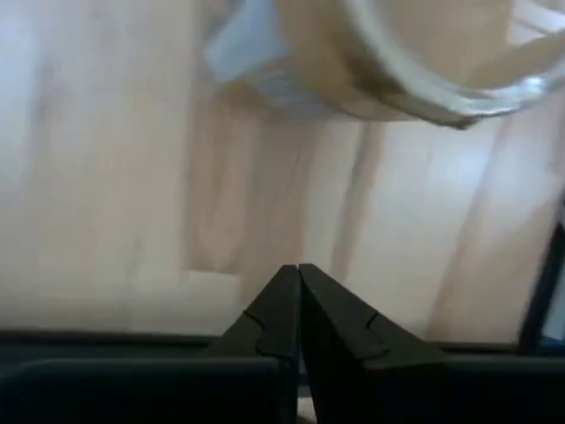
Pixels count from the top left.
1. From this vantage point, how far off is pixel x=32, y=112?
13 centimetres
2. What is the depth value of pixel x=197, y=171?
16 centimetres
3. Could you estimate how far pixel x=65, y=306 is from the camera?
15 centimetres
